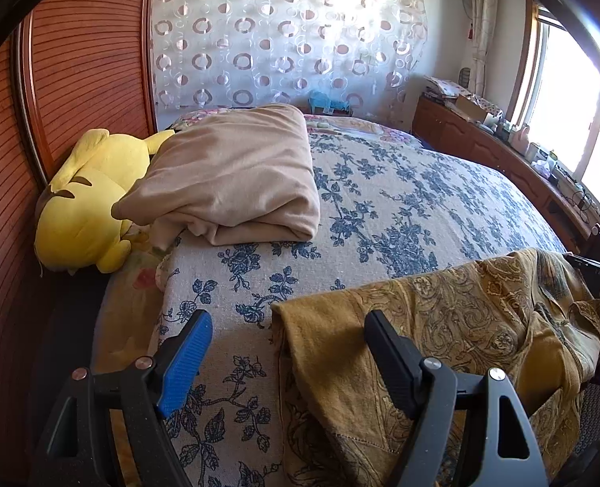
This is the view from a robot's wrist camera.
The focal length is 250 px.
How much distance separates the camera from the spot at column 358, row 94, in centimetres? About 174.8 cm.
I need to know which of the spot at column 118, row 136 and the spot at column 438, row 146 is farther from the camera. The spot at column 438, row 146.
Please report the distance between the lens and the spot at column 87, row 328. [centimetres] About 30.2 cm.
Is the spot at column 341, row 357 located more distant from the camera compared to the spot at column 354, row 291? No.
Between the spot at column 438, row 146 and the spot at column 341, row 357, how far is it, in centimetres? About 214.8 cm.
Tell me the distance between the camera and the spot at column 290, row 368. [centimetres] About 11.7 cm.
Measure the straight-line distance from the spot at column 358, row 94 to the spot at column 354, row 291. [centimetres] About 210.2 cm.
